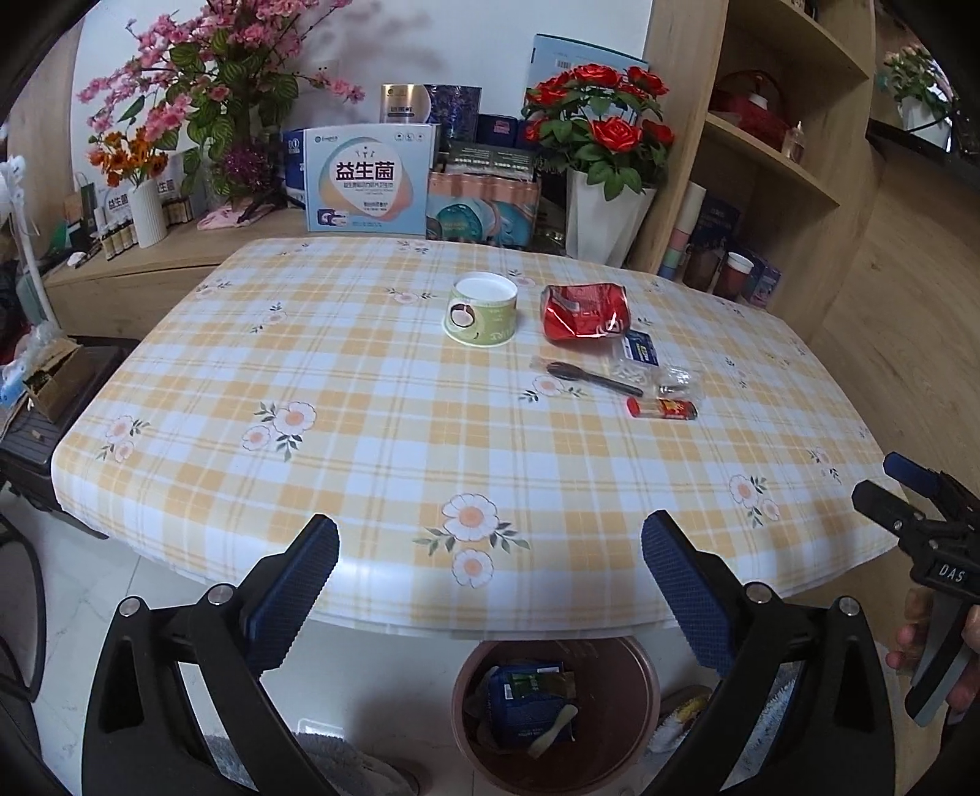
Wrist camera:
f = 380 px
1. After releasing the green paper cup, which way in the camera image should the wrist move to get to the red tube, right or left?
right
2. To centre the red tube in the next shot, should the wrist yaw left or right?
right
